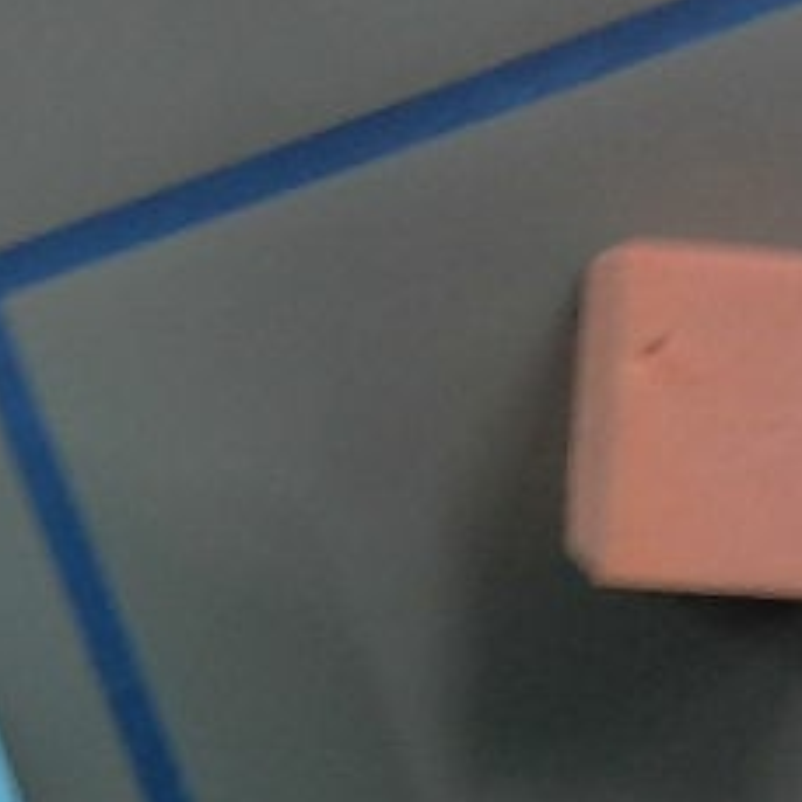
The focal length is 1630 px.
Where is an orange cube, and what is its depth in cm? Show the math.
Pixel: (779, 408)
Edge pixels: (765, 594), (791, 252)
Size in the image = sqrt((791 - 765)^2 + (594 - 252)^2) = 343 px
Actual size: about 6.0 cm
Depth = focal length * actual size / size in the image = 1630 * 6.0 / 343 = 28.5 cm
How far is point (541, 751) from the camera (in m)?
0.352
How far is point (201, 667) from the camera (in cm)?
35.5
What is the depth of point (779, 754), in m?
0.349
